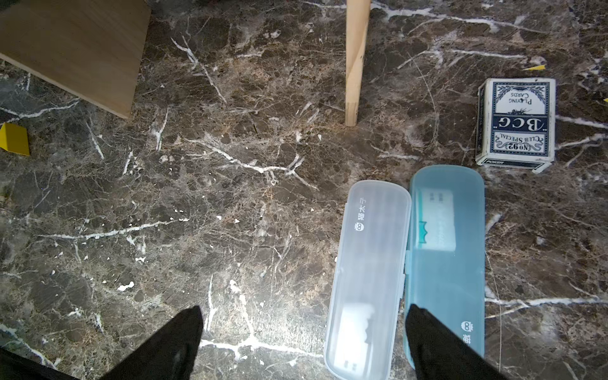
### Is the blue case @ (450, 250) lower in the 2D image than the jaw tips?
no

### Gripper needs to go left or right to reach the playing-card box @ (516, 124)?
right

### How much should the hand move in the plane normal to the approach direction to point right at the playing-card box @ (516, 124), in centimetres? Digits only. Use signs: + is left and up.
-24.0, 4.8

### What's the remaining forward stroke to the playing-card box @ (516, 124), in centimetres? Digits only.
18.6

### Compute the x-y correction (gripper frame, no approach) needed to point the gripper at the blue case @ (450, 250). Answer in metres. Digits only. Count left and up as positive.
-0.166, -0.070

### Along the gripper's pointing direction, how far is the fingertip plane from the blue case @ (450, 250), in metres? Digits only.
0.127

